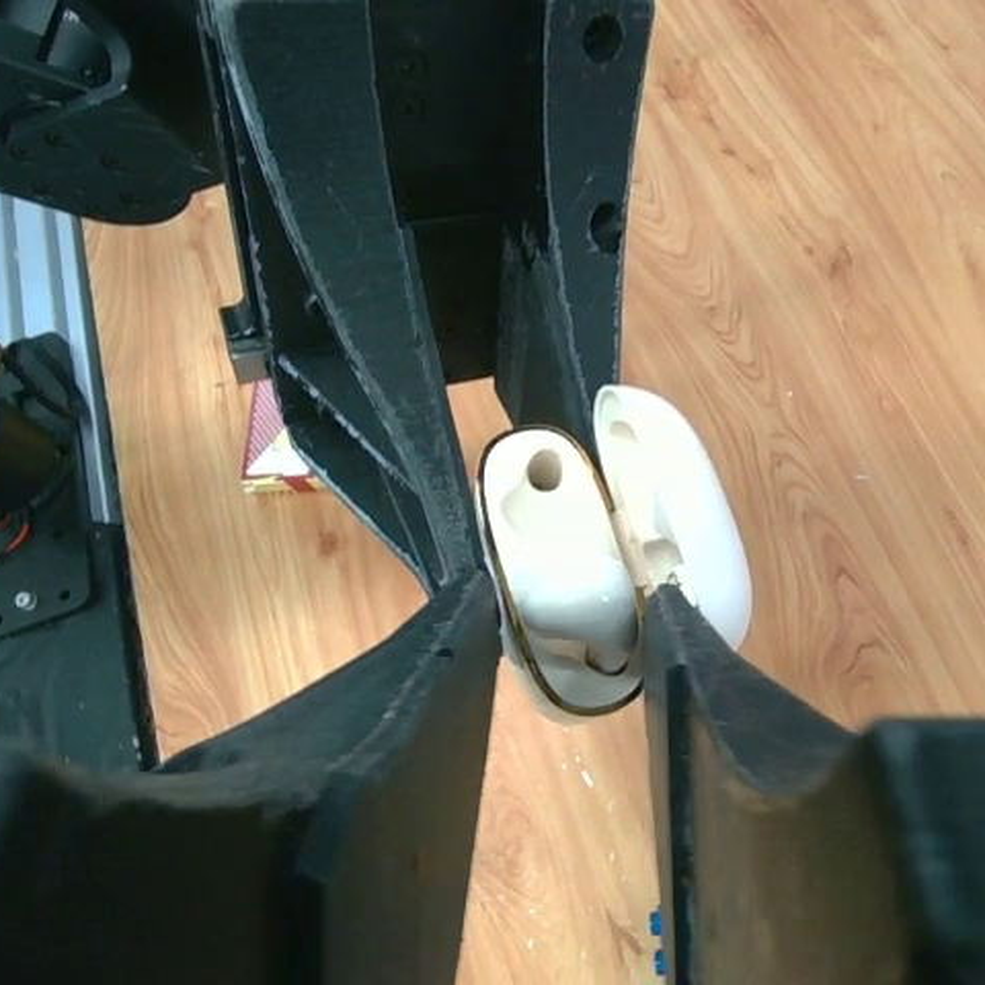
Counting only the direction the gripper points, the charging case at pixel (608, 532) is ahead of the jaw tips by 1 centimeter.
